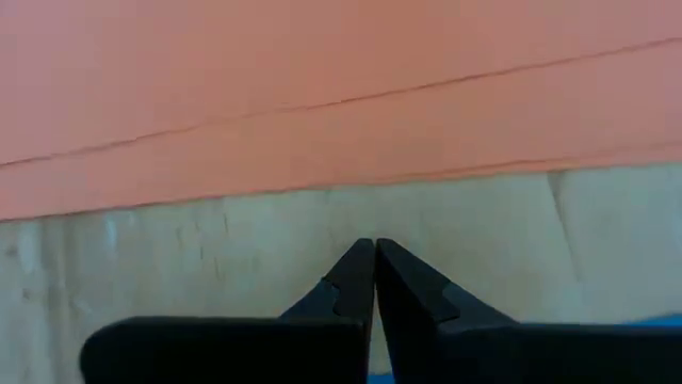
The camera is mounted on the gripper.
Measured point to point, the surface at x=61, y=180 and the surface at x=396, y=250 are 0.118 m apart.
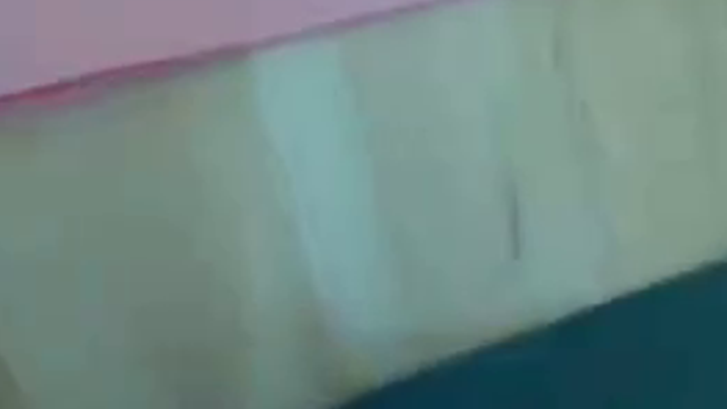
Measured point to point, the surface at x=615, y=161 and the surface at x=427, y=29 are 0.031 m apart.
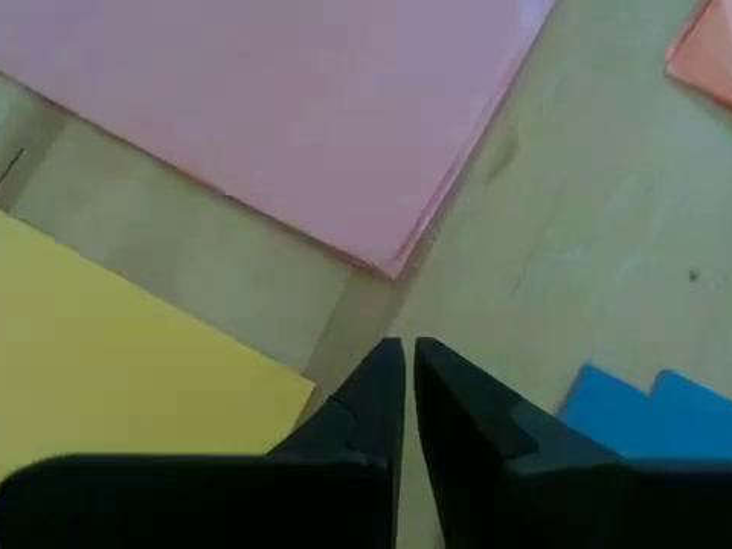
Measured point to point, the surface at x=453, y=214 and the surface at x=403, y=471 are 0.067 m apart.
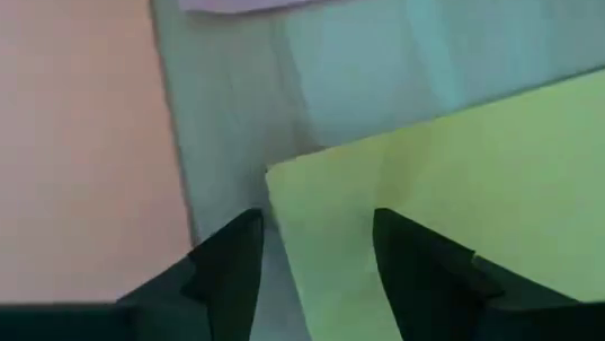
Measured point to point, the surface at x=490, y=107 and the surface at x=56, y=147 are 0.135 m apart.
